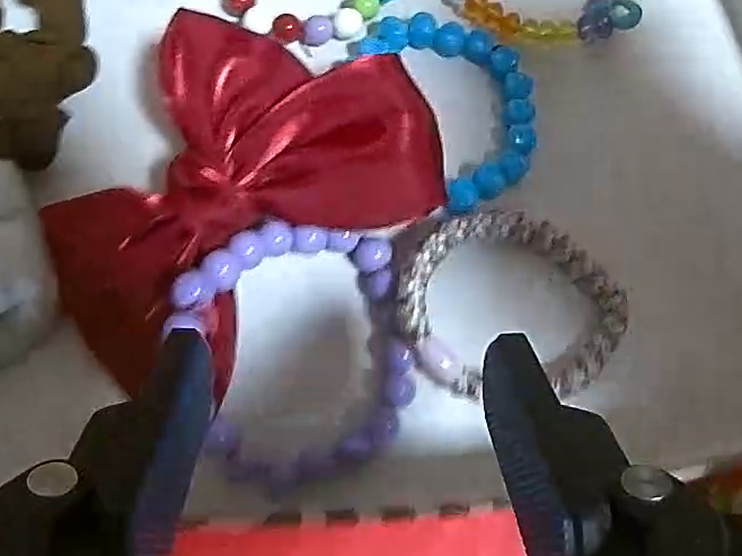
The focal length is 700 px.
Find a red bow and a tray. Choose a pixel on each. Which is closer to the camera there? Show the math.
Red bow: pixel (343, 148), depth: about 17.3 cm
Tray: pixel (713, 158), depth: about 20.3 cm
Depths: 17.3 < 20.3
Closer to the camera: red bow
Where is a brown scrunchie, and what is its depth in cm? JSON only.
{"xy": [11, 87], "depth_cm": 17.5}
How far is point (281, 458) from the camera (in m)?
0.159
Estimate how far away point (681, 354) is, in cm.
17.5
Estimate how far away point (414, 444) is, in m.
0.163
